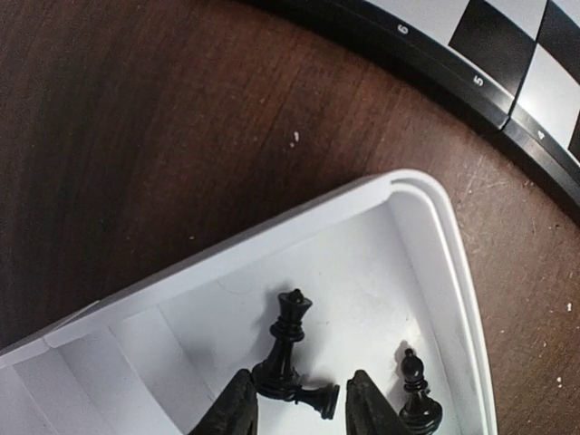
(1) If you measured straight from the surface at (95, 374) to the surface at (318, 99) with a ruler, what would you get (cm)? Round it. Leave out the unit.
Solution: 17
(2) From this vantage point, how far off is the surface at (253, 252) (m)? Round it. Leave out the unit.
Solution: 0.07
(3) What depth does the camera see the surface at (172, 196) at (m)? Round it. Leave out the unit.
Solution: 0.11
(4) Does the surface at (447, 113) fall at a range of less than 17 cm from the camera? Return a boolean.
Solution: True
